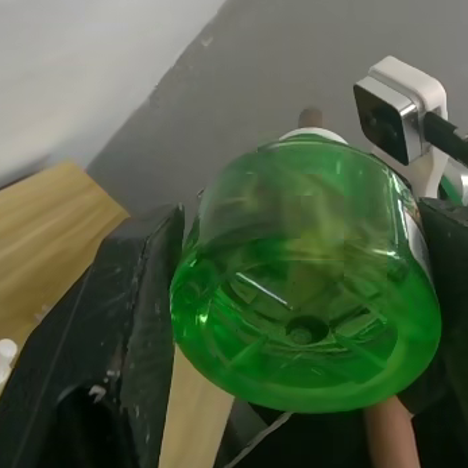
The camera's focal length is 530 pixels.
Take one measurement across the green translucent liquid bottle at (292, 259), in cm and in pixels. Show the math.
Real size ~ 4.9 cm
Endpoints: (268, 144), (325, 410)
Apparent size = sqrt((325 - 268)**2 + (410 - 144)**2) = 272 px
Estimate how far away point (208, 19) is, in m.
0.699
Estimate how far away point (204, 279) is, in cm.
8.6
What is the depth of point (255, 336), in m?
0.091
